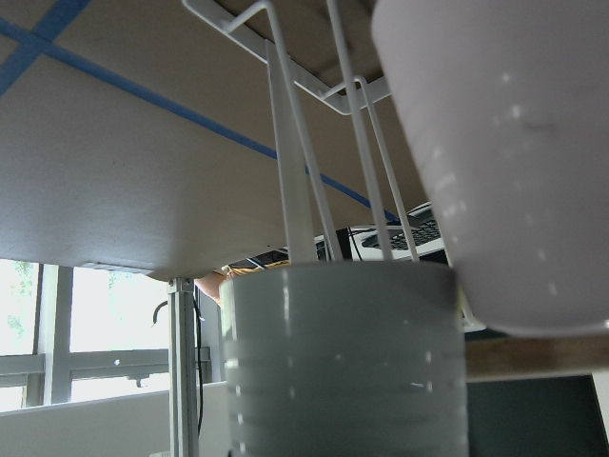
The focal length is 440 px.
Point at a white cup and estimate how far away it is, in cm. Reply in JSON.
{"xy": [345, 366], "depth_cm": 9.2}
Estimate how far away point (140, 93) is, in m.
0.26
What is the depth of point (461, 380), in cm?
10.5
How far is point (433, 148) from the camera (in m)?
0.10
